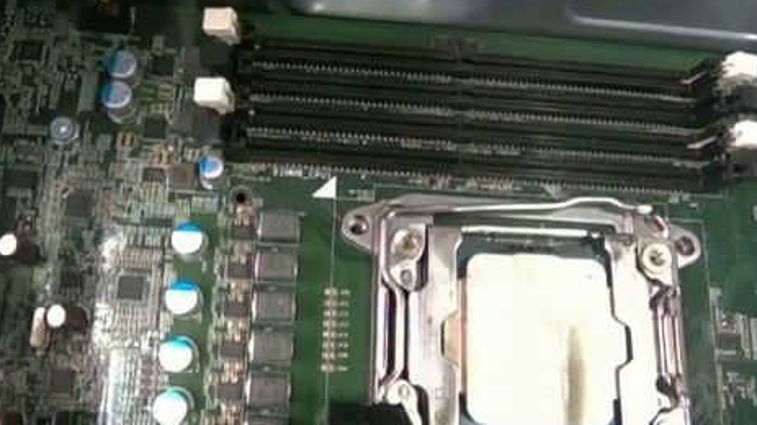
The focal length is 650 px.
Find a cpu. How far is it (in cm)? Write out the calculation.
Location: (535, 342)
Endpoints: (462, 338), (627, 343)
Apparent size = √((627 − 462)² + (343 − 338)²) = 165 px
Real size ≈ 4.5 cm
Distance = focal length × real size ÷ apparent size = 650 × 4.5 ÷ 165 = 17.7 cm
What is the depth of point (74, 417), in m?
0.161
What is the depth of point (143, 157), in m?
0.180
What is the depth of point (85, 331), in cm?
16.7
